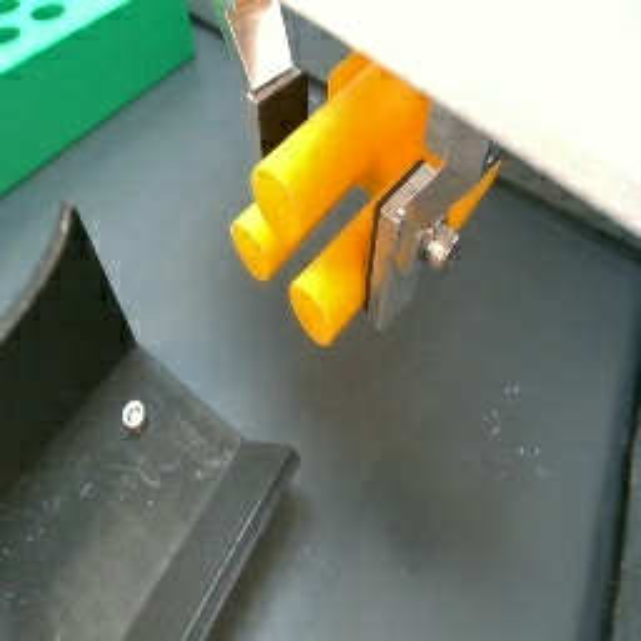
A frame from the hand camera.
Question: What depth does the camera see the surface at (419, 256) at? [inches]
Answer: about 4 inches

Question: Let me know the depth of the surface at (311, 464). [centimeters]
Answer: about 18 centimeters

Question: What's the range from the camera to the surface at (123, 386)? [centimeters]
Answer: about 19 centimeters

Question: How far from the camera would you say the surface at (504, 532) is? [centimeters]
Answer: about 17 centimeters

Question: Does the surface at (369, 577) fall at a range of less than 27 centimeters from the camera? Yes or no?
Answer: yes

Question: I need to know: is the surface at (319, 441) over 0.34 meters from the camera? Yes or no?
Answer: no

